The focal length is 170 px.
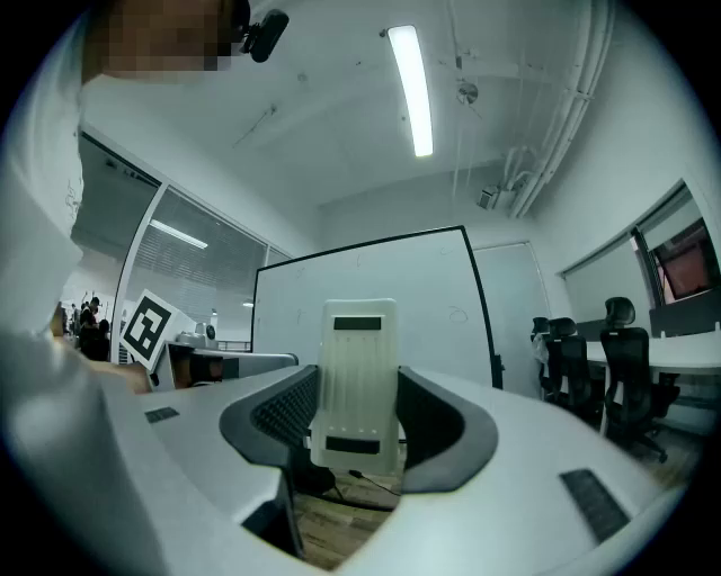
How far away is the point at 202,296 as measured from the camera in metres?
1.193

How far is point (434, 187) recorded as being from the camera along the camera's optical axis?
8.467ft

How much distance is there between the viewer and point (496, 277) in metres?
2.127

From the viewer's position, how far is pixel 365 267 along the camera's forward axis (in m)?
0.804

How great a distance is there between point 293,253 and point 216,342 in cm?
162.1

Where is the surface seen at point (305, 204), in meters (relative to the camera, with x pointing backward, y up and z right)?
(-2.769, 1.444, -0.984)

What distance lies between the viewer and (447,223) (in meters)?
2.470

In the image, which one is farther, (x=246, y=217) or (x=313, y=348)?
(x=246, y=217)

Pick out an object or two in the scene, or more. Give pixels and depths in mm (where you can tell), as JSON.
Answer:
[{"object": "eraser", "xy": [358, 384]}, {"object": "whiteboard", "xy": [372, 282], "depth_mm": 774}]

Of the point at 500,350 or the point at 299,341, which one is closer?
the point at 299,341

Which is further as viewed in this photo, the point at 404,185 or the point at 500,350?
the point at 404,185

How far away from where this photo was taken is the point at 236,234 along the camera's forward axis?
5.036 ft

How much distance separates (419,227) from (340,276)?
223.6 cm

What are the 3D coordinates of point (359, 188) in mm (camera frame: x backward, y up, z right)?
(-2756, 1712, -29)

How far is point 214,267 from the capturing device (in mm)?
1319

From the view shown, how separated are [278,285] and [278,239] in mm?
1578

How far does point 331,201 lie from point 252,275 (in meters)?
2.264

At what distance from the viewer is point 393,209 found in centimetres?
276.8
